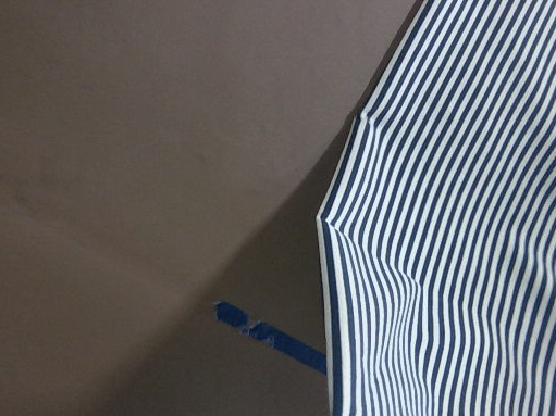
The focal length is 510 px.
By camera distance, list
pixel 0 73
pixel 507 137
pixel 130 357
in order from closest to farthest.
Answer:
pixel 0 73
pixel 130 357
pixel 507 137

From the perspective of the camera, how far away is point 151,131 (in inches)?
9.84

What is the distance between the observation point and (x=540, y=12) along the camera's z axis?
0.923 ft

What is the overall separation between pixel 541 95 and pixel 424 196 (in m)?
0.093

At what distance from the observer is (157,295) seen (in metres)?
0.259

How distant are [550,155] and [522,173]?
20mm

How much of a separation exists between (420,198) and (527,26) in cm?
11.8

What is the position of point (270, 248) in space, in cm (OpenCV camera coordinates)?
(-0.4, 2.1, 26.5)

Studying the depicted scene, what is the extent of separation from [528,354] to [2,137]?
30.5 centimetres

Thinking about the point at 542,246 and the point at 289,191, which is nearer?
the point at 289,191

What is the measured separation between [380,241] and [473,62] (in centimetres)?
11.3

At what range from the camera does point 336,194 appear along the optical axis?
0.264 metres

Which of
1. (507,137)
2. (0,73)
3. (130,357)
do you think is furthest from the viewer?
(507,137)

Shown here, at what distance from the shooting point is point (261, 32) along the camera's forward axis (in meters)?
0.253

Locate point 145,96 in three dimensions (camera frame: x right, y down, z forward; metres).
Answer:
(-0.064, -0.055, 0.248)

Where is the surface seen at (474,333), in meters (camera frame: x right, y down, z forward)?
(0.113, 0.072, 0.287)

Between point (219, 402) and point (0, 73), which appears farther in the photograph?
point (219, 402)

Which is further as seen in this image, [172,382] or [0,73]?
[172,382]

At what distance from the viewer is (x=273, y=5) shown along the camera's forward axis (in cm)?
25.2

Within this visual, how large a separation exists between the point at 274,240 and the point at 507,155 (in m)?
0.143

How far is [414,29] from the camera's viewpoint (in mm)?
265

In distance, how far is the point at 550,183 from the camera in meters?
0.293

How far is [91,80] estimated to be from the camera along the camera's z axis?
0.797 ft
